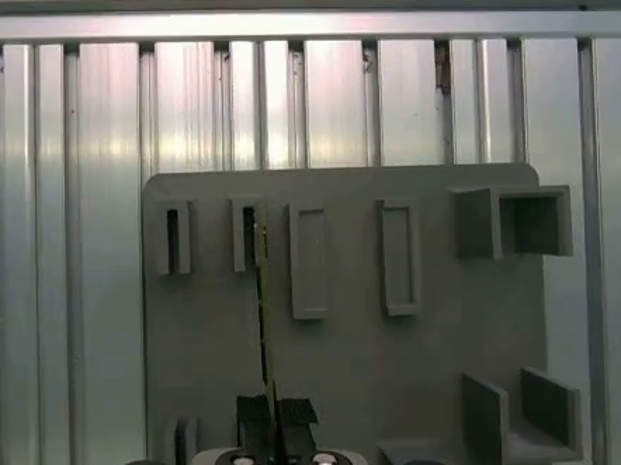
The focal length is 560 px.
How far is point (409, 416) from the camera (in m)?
0.28
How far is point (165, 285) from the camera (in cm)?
28.5
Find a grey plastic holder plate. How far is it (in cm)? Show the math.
Location: (408, 271)
Endpoints: (145, 328), (542, 317)
Size in the image = √((542 - 145)² + (328 - 317)²) = 397 px
True size ≈ 20.7 cm
Depth = focal length · true size / size in the image = 560 · 20.7 / 397 = 29.2 cm
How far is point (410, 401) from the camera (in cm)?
28.5
